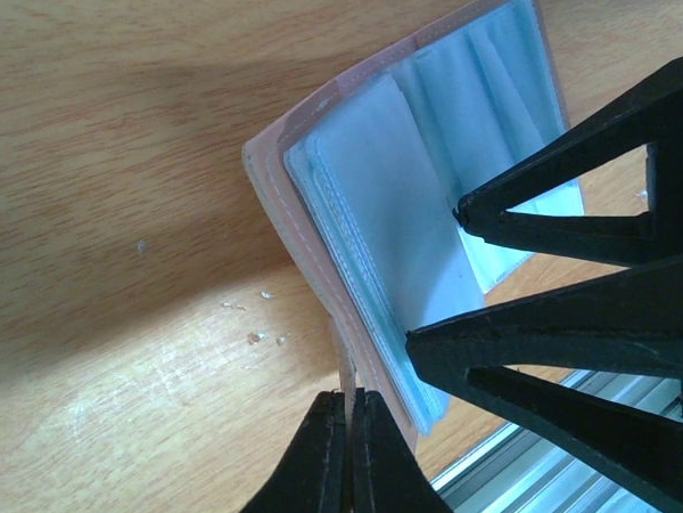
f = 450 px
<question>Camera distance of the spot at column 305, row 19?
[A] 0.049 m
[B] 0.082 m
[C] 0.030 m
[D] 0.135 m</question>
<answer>[D] 0.135 m</answer>
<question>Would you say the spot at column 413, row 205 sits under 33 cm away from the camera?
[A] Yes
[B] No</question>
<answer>[A] Yes</answer>
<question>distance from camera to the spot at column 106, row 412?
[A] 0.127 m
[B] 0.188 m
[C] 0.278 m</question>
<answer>[A] 0.127 m</answer>
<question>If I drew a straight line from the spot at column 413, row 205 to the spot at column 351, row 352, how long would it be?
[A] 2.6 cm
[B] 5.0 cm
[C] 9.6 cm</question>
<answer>[B] 5.0 cm</answer>
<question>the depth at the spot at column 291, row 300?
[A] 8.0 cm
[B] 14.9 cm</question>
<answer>[B] 14.9 cm</answer>
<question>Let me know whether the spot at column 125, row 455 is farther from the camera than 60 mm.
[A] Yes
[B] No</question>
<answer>[A] Yes</answer>
